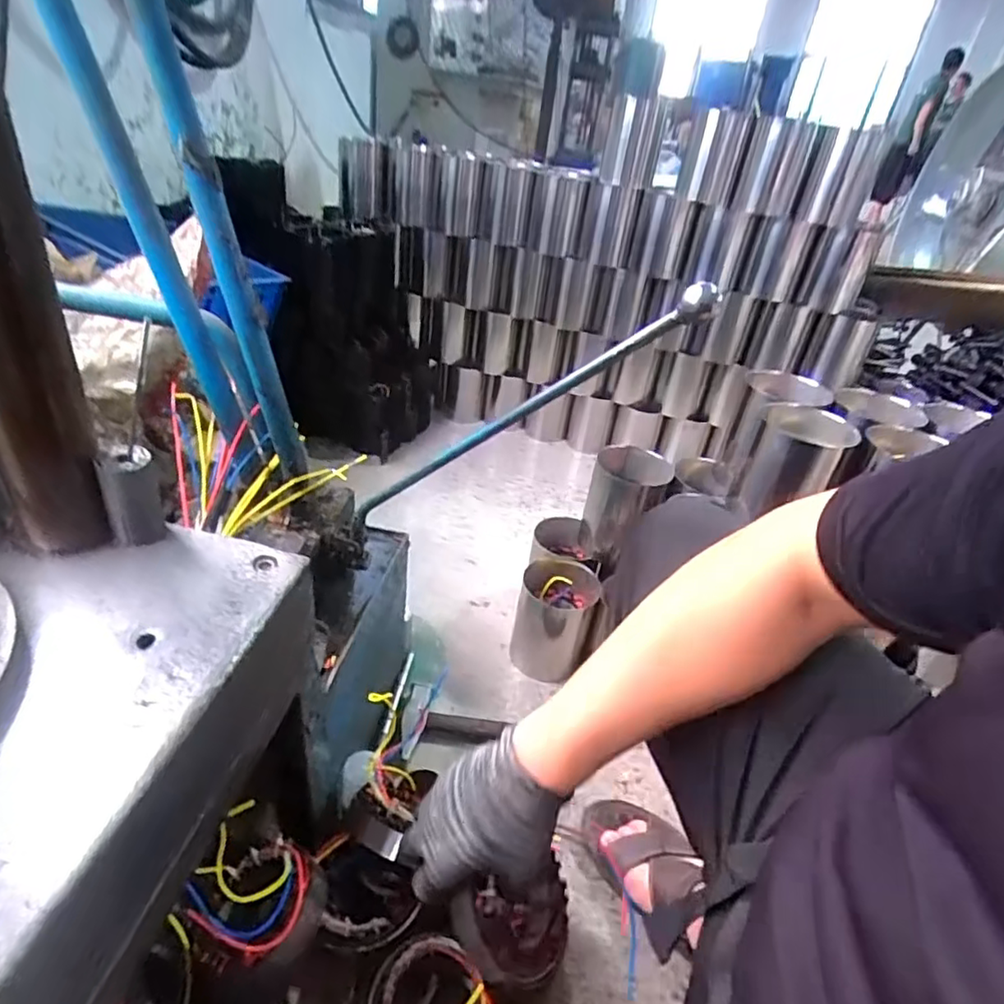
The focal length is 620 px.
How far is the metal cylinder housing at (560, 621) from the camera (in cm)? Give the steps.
Edges: (568, 561), (539, 682)
Physical size ≈ 20.2 cm
Size in the image = √((568 − 539)² + (682 − 561)²) = 124 px
Depth = focal length × physical size / size in the image = 620 × 20.2 / 124 = 101.0 cm
